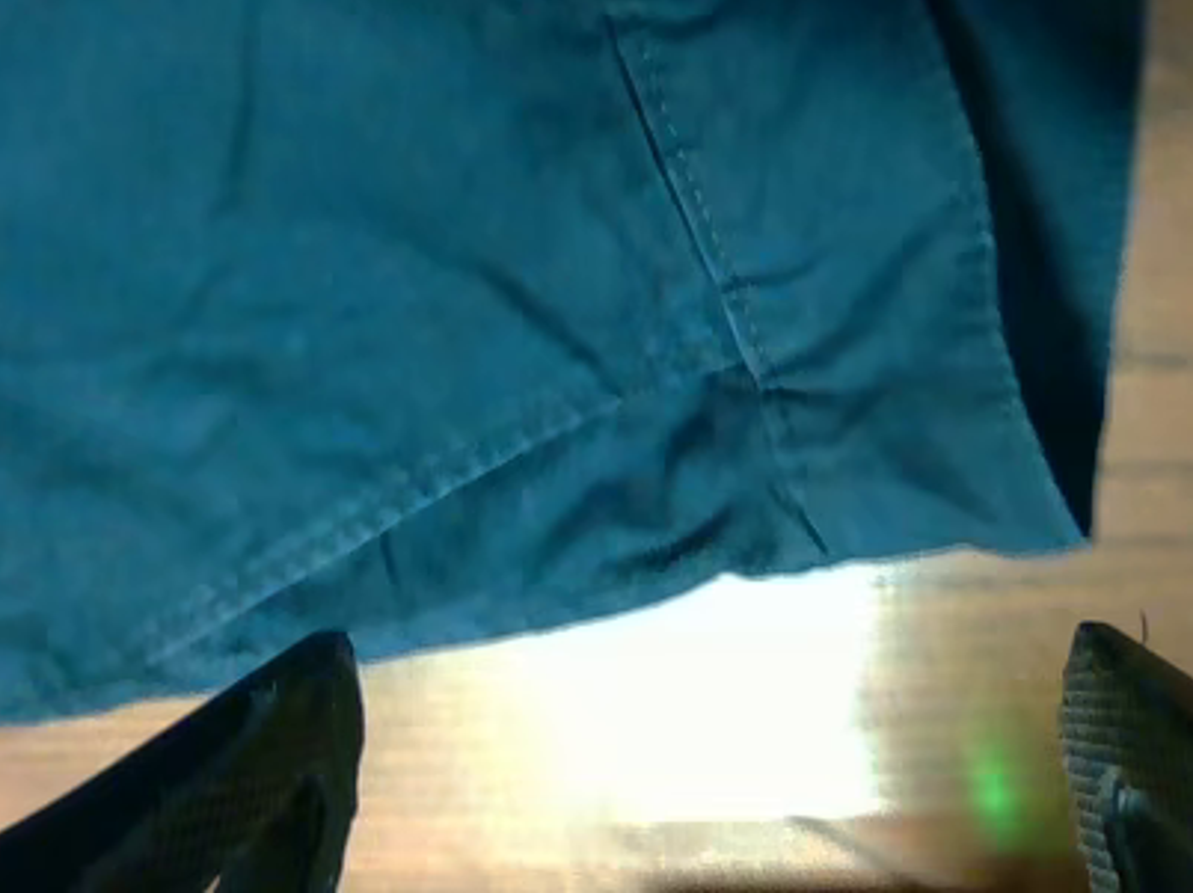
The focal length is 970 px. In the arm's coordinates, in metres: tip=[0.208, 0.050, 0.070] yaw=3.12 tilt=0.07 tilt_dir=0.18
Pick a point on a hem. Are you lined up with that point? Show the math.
Hem: at (500, 535)
Spot straight below the gripper: (734, 374)
Offset right in the image: about -0.045 m
Offset up in the image: about -0.039 m
Image right, in the arm's axes = (cos(yaw), sin(yaw)) = (cos(3.12), sin(3.12)) = (-1.000, 0.022)
Image up, in the arm's axes = (-sin(yaw), cos(yaw)) = (-0.022, -1.000)
Move = offset right * image right + offset up * image up = -0.045 * (-1.000, 0.022) + (-0.039) * (-0.022, -1.000) = (0.046, 0.038) m
Goal = tip + move = (0.208, 0.050) + (0.046, 0.038) = (0.254, 0.088) m
Length of the move = sqrt(0.046^2 + 0.038^2) = 0.060 m
Lined up (within 0.02 m)? 0.060 >= 0.02, so no
